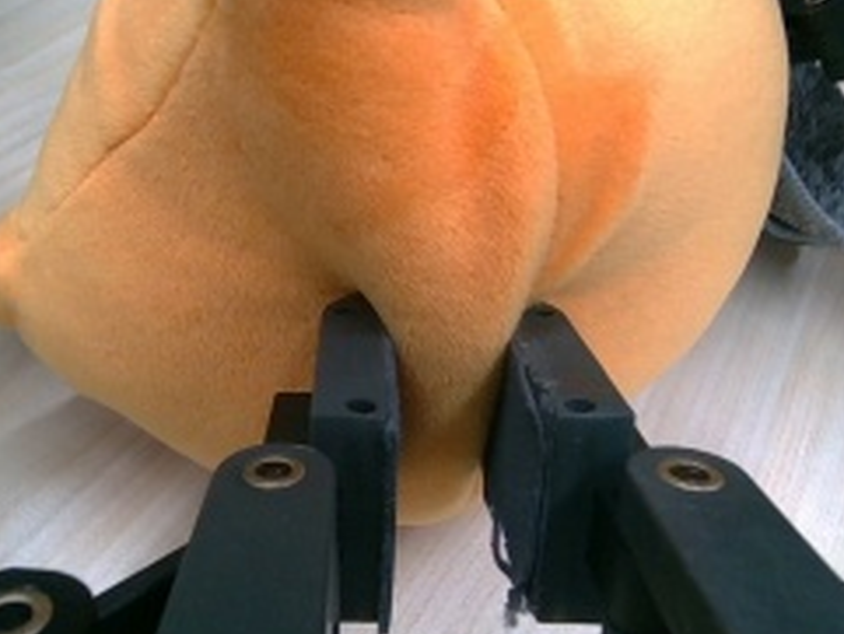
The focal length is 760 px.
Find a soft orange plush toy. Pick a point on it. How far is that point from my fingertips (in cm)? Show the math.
Where the fingertips would meet: pixel (439, 361), depth ~ 11.2 cm
Soft orange plush toy: pixel (425, 99), depth ~ 8.6 cm
Ahead = object depth - fingertip depth = 8.6 - 11.2 = -2.6 cm
Right of the fingertips ~ -0.4 cm
Down from the fingertips ~ -3.1 cm
Distance = sqrt(ahead**2 + right**2 + down**2) = sqrt((-2.6)**2 + (-0.4)**2 + (-3.1)**2) = 4.1 cm
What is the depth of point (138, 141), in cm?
10.3
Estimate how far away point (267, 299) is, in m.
0.104
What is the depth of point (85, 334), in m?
0.123
